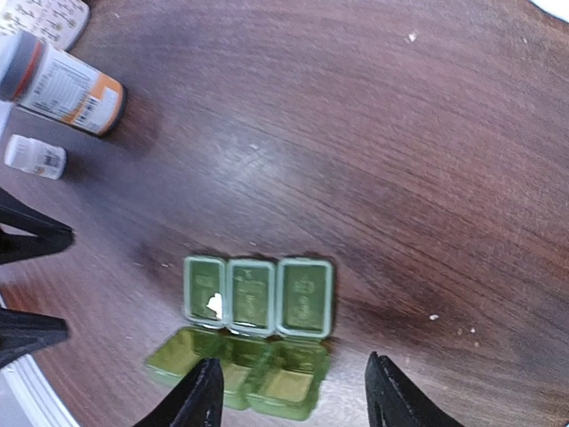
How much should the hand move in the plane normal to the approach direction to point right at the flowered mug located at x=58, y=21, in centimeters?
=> To line the gripper up with the flowered mug located at x=58, y=21 in its own frame, it should move 28.3 cm to the left and 20.2 cm up.
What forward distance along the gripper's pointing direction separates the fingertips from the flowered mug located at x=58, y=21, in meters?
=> 0.249 m forward.
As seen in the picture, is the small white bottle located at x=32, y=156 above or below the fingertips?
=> In the picture, the small white bottle located at x=32, y=156 is above the fingertips.
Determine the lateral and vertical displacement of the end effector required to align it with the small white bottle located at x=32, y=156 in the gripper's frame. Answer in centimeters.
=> Aligning the claw with the small white bottle located at x=32, y=156 in gripper coordinates takes 23.7 cm to the left and 5.2 cm up.
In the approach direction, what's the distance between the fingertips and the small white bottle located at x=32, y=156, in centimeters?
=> 14.4 cm ahead.
